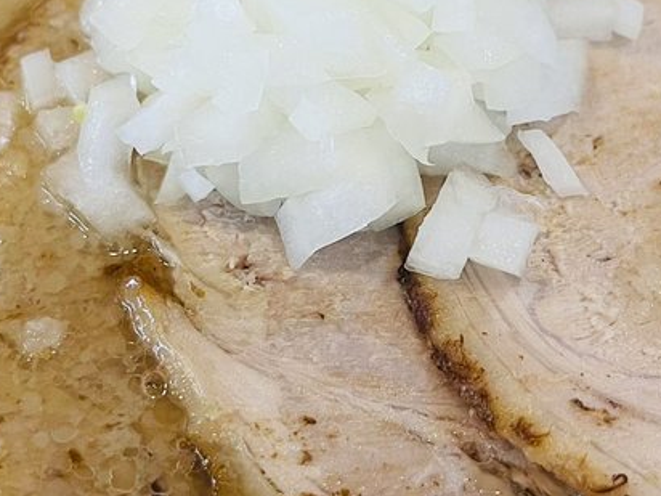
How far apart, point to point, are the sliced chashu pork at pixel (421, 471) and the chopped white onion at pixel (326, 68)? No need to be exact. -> 2 in
